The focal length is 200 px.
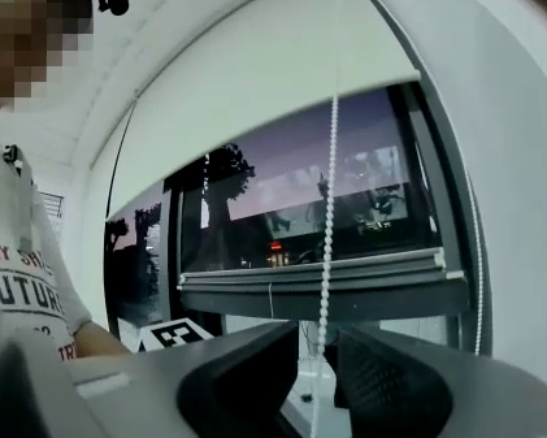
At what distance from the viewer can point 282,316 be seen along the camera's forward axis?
444 mm

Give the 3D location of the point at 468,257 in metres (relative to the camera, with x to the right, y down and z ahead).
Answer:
(0.331, 0.066, 0.230)

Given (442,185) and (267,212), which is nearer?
(442,185)

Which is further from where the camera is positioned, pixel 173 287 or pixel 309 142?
pixel 173 287

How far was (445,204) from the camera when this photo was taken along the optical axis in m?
0.276

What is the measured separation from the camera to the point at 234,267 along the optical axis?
56.9 centimetres

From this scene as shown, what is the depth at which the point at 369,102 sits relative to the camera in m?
0.428

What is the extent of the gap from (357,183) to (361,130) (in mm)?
143

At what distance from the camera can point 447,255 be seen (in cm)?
25.9

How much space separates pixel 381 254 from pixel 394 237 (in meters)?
0.045

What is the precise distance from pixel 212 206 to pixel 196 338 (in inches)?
20.61

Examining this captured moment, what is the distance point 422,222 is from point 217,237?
1.865 feet

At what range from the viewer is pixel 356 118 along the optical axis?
0.443 m

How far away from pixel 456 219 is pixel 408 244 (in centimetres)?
10.7

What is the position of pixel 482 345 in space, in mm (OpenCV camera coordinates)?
(338, 215, 173)

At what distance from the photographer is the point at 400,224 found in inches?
13.55

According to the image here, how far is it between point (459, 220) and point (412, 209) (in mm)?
96

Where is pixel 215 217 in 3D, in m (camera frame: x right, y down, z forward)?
(-0.193, -0.005, 0.655)

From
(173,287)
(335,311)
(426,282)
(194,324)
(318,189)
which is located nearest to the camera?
(194,324)

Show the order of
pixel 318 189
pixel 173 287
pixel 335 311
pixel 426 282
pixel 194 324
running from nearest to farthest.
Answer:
pixel 194 324, pixel 426 282, pixel 335 311, pixel 318 189, pixel 173 287

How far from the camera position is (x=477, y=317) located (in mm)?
196

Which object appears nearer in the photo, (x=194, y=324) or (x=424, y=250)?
(x=194, y=324)

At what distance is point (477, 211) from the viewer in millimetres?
220
